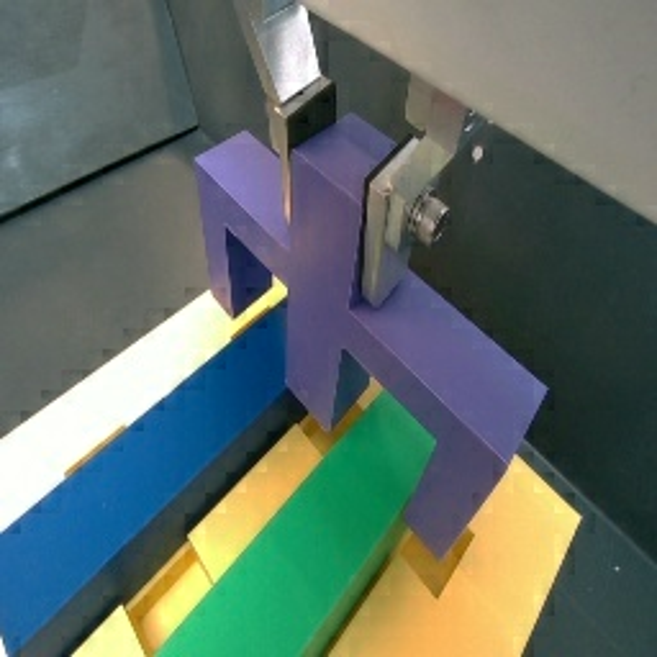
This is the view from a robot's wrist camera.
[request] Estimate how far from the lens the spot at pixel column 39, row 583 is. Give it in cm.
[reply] 14.8 centimetres
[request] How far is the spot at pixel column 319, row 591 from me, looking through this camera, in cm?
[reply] 15.4 centimetres
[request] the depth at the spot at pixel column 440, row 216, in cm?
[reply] 10.7 centimetres
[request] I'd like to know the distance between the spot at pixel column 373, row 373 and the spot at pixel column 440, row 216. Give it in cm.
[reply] 5.1 centimetres
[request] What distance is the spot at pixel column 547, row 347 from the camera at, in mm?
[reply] 265 millimetres
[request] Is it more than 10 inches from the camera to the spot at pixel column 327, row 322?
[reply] nope
